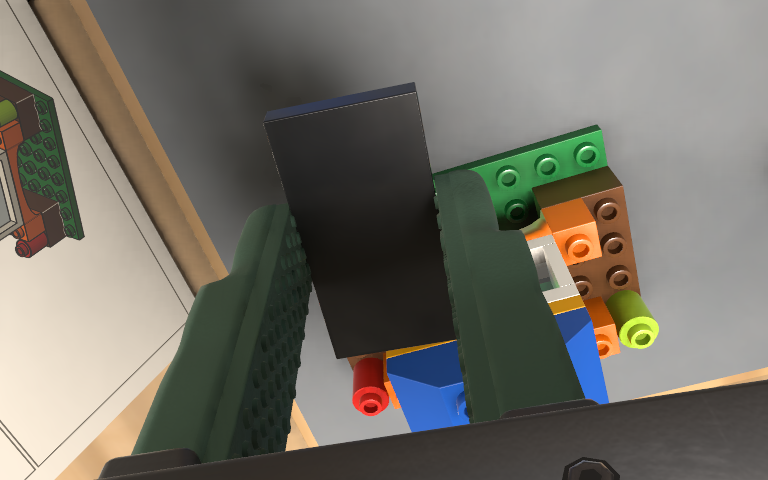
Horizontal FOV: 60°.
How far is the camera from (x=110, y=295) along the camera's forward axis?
276mm

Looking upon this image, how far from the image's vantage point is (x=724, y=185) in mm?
282

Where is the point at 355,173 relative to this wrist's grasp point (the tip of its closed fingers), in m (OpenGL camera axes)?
(-0.003, 0.011, 0.012)

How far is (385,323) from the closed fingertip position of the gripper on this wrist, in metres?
0.025

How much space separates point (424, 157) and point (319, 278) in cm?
3.8

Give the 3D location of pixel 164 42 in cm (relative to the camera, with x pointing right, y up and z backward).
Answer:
(-8.2, 7.4, -25.0)

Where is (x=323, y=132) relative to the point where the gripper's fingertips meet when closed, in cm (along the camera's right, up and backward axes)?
(-0.9, 1.9, 1.7)

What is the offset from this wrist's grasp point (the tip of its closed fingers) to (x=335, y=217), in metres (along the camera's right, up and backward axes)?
(-0.008, 0.002, 0.007)

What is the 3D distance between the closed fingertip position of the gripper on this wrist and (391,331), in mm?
27

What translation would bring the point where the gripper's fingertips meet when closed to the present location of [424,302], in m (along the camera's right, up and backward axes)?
(0.013, -0.018, -0.005)

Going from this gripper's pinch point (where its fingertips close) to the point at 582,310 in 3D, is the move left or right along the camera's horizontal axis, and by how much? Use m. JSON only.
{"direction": "right", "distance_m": 0.063}

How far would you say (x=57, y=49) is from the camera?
0.853 ft

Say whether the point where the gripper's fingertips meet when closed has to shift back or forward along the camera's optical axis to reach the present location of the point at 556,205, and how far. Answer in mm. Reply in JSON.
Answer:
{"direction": "forward", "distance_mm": 104}

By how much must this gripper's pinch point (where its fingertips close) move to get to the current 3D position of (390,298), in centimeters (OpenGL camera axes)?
(0.5, -1.7, -0.4)

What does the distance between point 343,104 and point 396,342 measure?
0.061 metres

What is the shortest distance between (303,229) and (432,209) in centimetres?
2.9

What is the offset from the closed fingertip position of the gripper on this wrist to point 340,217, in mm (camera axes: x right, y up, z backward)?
(-7, 2, 7)

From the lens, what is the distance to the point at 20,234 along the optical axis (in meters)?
0.245

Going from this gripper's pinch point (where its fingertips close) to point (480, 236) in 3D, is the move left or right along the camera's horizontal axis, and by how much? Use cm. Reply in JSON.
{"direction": "right", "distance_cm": 2.0}

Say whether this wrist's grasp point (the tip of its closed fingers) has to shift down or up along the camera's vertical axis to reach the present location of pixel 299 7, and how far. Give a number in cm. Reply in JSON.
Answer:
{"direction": "up", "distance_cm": 8.2}
